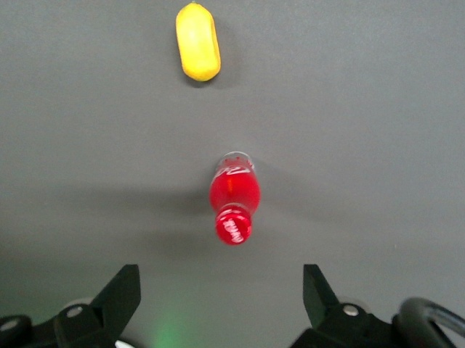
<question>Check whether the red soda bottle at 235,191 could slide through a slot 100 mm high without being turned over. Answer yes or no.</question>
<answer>No.</answer>
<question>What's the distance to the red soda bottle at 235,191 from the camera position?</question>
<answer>245 mm.</answer>
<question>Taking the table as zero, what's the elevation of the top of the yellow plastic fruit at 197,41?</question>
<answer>47 mm.</answer>
